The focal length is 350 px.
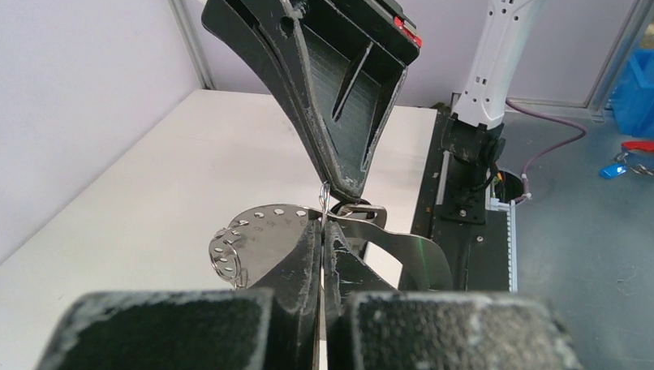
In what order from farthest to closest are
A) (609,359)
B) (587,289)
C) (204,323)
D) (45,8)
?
(45,8) > (587,289) > (609,359) > (204,323)

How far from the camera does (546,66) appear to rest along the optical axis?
29.38 inches

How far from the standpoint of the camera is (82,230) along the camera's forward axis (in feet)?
2.21

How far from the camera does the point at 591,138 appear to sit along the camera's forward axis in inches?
27.38

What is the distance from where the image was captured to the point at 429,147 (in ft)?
2.43

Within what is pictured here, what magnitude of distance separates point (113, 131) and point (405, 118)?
2.266ft

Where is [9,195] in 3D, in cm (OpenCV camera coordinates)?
(-58.7, 1.9, 63.9)

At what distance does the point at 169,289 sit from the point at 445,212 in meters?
0.48

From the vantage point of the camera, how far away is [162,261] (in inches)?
23.73

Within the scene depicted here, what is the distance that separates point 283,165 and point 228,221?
172mm

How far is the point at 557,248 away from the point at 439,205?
188 millimetres

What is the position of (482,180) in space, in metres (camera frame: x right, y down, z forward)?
(0.273, -0.008, 0.612)

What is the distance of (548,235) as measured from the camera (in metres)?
0.55

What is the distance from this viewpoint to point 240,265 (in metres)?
0.18

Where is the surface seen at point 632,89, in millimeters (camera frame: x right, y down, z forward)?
(577, -180, 653)

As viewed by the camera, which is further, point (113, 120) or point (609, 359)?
point (113, 120)

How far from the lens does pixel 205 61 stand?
1.04 metres

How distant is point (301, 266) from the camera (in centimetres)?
9.4

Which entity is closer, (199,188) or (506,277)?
(506,277)

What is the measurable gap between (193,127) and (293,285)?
900 mm

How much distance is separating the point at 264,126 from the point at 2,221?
541mm

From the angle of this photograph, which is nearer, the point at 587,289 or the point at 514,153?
the point at 587,289

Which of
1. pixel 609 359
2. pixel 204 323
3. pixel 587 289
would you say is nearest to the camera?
pixel 204 323
